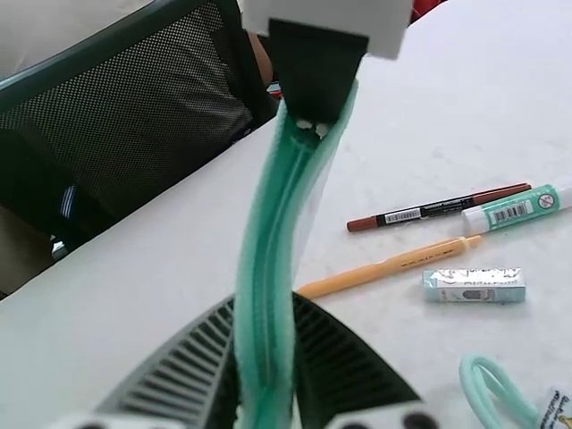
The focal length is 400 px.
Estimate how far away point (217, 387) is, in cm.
8.7
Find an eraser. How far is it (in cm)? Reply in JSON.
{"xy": [495, 285], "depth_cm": 24.8}
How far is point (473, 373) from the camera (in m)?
0.221
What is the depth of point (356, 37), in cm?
8.1
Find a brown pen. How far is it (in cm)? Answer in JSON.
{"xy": [456, 205], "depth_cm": 30.9}
